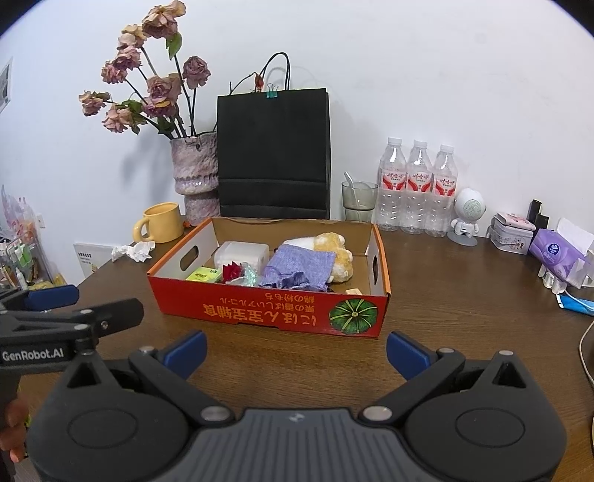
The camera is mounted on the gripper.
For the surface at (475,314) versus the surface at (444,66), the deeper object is the surface at (444,66).
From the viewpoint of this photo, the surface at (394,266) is 50.6 cm away.
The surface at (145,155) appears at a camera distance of 74.8 cm.
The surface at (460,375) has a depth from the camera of 7.5 cm.
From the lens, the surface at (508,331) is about 33.0 cm away.
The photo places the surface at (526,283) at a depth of 43.6 cm.
